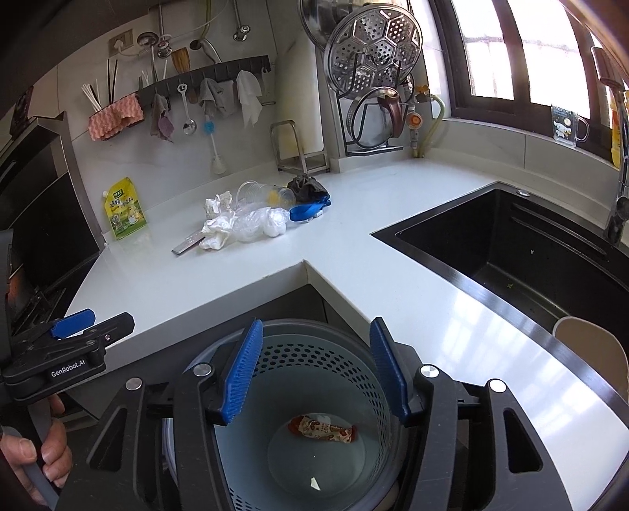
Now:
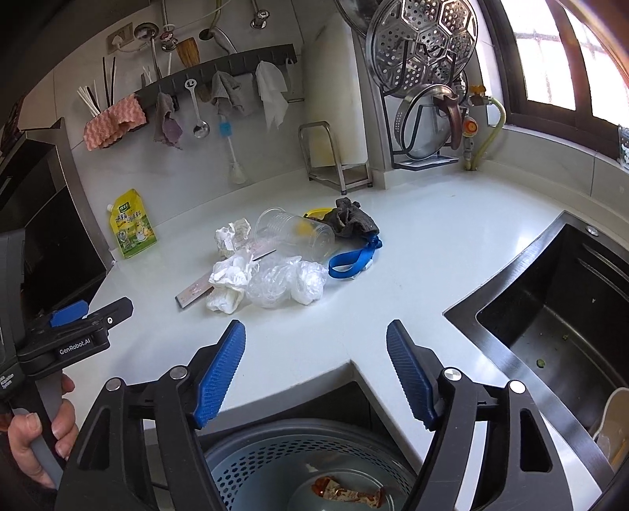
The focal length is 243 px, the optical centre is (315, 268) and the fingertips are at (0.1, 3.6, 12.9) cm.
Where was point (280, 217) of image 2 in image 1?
[255, 186]
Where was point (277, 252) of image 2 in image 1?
[253, 208]
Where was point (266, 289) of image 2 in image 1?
[246, 224]
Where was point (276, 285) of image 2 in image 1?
[253, 222]
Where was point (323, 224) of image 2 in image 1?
[286, 188]
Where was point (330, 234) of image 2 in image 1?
[291, 195]
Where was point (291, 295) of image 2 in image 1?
[263, 230]
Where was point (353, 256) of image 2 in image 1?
[307, 207]
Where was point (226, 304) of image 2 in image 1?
[215, 243]
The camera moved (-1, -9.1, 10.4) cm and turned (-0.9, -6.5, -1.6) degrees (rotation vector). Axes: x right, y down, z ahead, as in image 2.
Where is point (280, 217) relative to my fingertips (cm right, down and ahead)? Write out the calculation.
Same point in image 1: (255, 186)
Lens distortion: too large to triangulate
Estimated depth ≈ 32.1 cm
Right of the camera ≈ -4.7 cm
Down from the camera ≈ -6.9 cm
From the fingertips = (right, down, depth) - fingertips = (-4.7, -6.9, 32.1) - (0.1, 3.6, 12.9) = (-4.8, -10.5, 19.2) cm
If I closed now, would that point be between the fingertips? no
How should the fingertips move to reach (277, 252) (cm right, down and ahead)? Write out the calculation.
Same point in image 1: (253, 208)
Lens distortion: too large to triangulate
Estimated depth ≈ 36.5 cm
Right of the camera = (x - centre x) × depth / focal length = (277 - 315) × 36.5 / 243 = -5.7 cm
Down from the camera = (y - centre y) × depth / focal length = (252 - 268) × 36.5 / 243 = -2.4 cm
From the fingertips = (right, down, depth) - fingertips = (-5.7, -2.4, 36.5) - (0.1, 3.6, 12.9) = (-5.8, -6.0, 23.6) cm
If I closed now, would that point be between the fingertips? no
